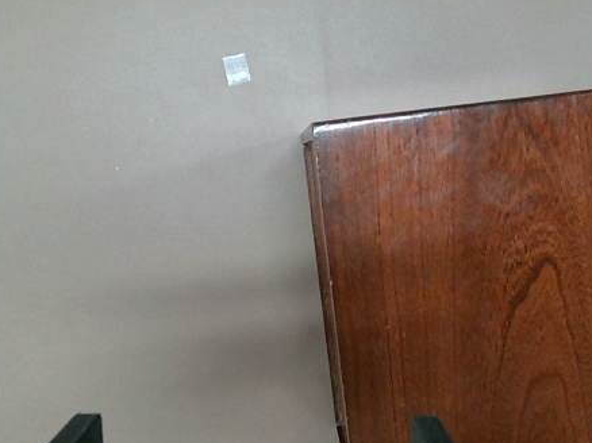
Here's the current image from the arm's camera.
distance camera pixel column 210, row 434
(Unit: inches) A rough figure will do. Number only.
24
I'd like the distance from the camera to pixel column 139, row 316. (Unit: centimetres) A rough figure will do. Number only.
58
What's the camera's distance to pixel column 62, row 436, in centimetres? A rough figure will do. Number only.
13
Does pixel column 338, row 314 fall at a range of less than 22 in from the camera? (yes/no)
yes
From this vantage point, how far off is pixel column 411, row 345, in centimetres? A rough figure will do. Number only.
38
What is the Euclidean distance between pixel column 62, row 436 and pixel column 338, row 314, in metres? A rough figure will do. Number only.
0.26
